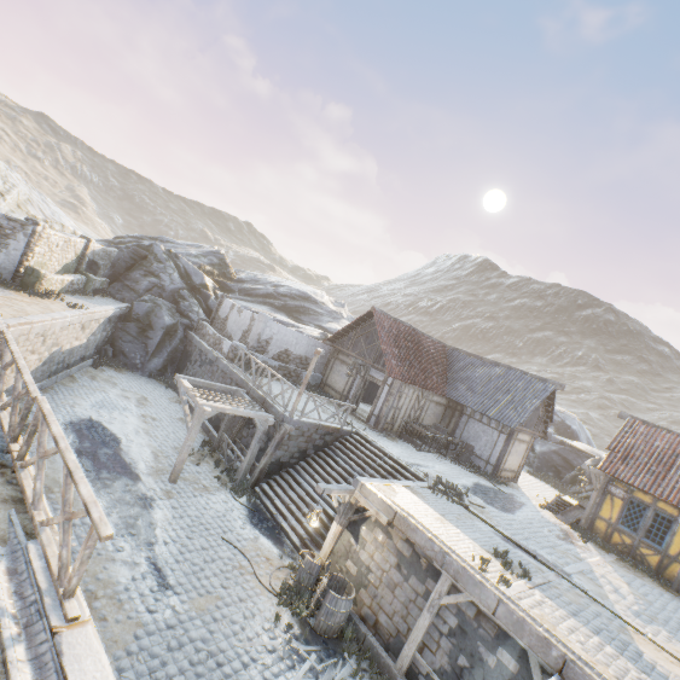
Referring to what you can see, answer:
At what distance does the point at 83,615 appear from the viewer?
4.26 metres

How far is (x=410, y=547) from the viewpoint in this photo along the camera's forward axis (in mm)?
10627

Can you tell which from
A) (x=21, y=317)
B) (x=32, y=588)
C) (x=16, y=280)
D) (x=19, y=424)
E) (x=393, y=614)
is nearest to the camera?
(x=32, y=588)

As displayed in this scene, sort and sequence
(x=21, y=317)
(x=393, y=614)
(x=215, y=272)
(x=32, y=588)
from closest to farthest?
(x=32, y=588) < (x=393, y=614) < (x=21, y=317) < (x=215, y=272)

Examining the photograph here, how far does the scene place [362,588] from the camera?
35.9 ft

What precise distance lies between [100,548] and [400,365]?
48.3 ft

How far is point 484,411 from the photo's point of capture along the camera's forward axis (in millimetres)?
21006

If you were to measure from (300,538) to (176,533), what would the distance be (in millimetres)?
4127

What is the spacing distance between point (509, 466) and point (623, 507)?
5.44 metres

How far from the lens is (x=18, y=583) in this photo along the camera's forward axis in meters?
4.42

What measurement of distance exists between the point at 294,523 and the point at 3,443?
9.64 metres

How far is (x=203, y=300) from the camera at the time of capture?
93.8 feet

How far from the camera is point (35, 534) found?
5.18 metres

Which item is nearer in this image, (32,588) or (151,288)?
(32,588)

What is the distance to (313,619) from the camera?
10.4 metres

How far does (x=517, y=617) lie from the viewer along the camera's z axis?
8298 mm

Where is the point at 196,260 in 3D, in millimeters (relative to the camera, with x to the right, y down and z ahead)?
(-12419, -6888, 33238)

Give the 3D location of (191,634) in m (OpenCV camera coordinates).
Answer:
(-3.24, 6.43, 8.54)

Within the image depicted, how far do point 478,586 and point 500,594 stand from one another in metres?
0.47

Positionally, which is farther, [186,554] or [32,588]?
[186,554]

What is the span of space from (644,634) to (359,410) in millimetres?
15847

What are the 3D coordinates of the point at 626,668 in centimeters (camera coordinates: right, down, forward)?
(591, 678, 811)
